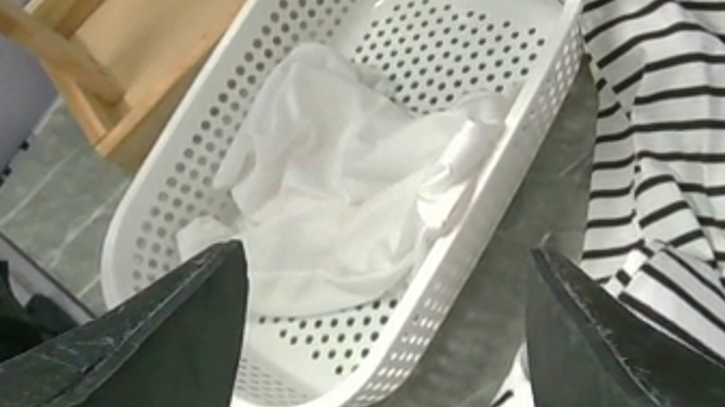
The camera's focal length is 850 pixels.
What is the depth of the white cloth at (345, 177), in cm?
57.6
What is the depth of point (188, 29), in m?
0.749
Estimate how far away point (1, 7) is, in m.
0.646
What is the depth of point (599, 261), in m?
0.499
